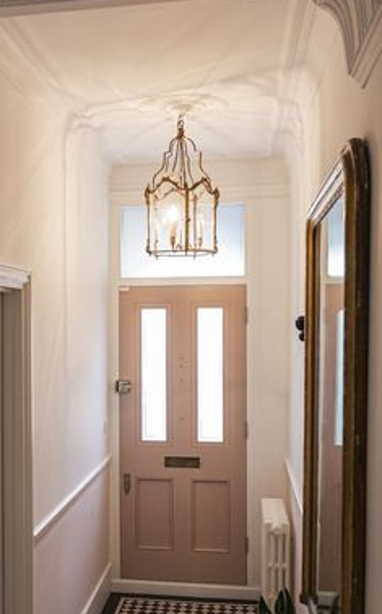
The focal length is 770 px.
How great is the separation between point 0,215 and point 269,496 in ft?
9.59

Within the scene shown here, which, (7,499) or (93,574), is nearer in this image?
(7,499)

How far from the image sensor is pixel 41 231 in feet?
10.9

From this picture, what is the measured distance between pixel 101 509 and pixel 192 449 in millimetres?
735

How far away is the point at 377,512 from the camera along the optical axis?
5.25ft

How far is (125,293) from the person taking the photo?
5.14 meters

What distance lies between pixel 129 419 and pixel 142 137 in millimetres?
1791

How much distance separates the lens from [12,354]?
9.72 feet

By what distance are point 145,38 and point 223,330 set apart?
2.47 metres

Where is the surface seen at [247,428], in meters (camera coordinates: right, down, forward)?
(0.37, 0.79, 5.02)

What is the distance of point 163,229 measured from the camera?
4.99 m

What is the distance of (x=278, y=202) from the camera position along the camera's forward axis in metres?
5.10

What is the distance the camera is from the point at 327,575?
7.29 feet

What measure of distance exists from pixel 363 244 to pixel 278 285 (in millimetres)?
3243

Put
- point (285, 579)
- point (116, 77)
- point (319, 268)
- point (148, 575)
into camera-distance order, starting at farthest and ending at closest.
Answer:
point (148, 575) → point (285, 579) → point (116, 77) → point (319, 268)

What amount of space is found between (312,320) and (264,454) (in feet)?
7.70

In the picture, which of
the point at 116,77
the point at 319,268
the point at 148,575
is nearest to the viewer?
the point at 319,268

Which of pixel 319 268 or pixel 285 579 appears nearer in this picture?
pixel 319 268

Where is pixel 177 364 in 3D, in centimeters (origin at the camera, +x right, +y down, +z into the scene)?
(-9, 38, 509)

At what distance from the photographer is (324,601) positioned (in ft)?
7.43

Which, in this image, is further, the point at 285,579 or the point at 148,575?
the point at 148,575

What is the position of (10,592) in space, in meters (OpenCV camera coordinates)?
(-0.72, 1.13, 2.90)

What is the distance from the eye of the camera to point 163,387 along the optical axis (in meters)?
5.10
